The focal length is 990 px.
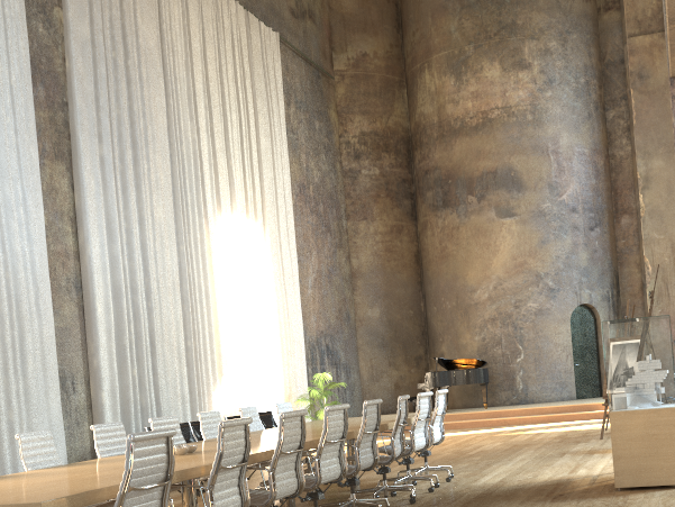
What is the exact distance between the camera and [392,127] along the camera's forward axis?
26.1 meters

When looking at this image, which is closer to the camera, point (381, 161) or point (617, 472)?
point (617, 472)

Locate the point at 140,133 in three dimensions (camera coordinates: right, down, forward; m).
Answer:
(-2.99, -1.79, 15.84)

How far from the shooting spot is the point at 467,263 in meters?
24.0

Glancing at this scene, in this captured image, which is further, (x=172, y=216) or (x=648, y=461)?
(x=172, y=216)

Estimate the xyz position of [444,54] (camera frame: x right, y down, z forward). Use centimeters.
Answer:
(262, -476, 2480)

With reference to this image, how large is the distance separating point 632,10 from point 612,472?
9.45 meters

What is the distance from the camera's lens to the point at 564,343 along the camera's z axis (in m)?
23.2

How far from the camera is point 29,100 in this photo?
13.3m

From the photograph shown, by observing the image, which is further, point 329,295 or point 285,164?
point 329,295

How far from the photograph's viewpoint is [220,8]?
63.4 feet

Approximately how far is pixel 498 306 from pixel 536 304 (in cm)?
91

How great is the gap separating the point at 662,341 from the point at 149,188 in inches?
1607

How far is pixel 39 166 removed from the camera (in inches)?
533

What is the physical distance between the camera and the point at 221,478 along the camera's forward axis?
5.81m

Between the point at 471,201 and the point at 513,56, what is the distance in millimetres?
3506

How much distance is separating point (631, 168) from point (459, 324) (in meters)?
5.81

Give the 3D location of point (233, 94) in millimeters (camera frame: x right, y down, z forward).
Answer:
(-1924, -2901, 19282)

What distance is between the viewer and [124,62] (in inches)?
621

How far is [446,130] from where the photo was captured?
24650 mm

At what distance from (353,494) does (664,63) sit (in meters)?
11.0

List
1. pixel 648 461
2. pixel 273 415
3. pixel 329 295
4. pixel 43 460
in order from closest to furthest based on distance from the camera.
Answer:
pixel 43 460, pixel 648 461, pixel 273 415, pixel 329 295

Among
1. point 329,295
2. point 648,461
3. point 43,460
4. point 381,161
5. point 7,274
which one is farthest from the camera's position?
point 381,161
